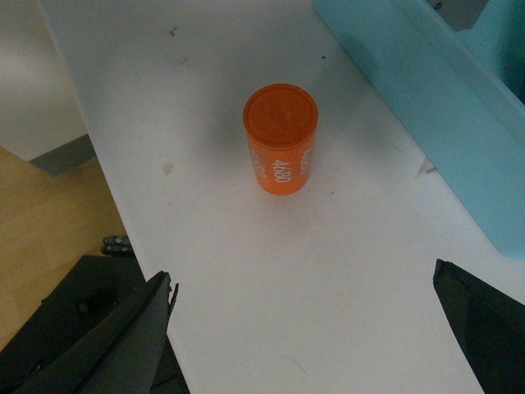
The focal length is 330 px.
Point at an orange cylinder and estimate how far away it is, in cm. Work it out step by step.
Location: (280, 115)
Opposite edges: (246, 134), (313, 143)
Size in pixels = √((313 − 246)² + (143 − 134)²) = 68 px
Actual size ≈ 4.1 cm
Depth = focal length × actual size / size in pixels = 330 × 4.1 / 68 = 19.9 cm
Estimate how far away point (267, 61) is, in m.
0.305
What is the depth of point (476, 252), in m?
0.238
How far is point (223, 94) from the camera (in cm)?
29.4
